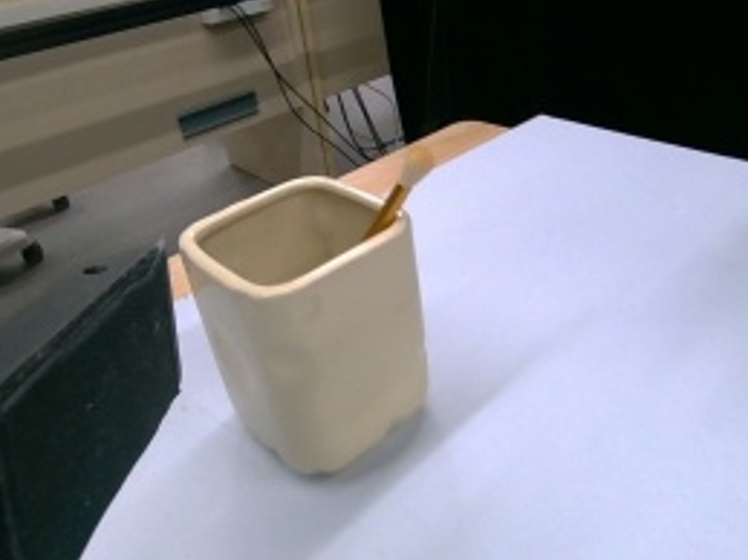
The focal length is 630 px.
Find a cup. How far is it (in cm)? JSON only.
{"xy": [304, 290], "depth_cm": 22.9}
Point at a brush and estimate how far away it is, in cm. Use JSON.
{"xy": [420, 160], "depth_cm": 24.8}
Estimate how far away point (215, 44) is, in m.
1.458
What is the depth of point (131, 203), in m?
2.022
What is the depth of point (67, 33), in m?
0.977
